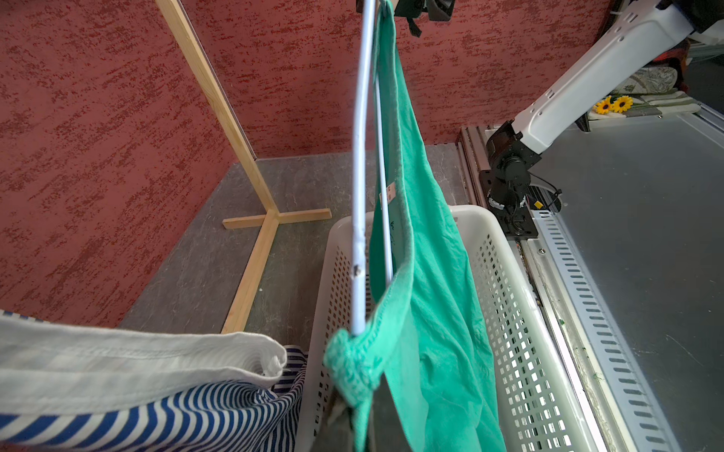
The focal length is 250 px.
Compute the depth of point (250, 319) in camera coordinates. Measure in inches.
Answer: I'd estimate 18.3 inches.
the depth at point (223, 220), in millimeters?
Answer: It's roughly 630 millimeters from the lens.
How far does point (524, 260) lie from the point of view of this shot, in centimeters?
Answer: Around 45.6 centimeters.
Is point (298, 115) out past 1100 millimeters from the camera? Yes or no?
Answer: No
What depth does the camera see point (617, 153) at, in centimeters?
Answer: The camera is 58.7 centimeters from point (617, 153).
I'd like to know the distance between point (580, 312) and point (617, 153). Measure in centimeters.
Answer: The distance is about 43.8 centimeters.
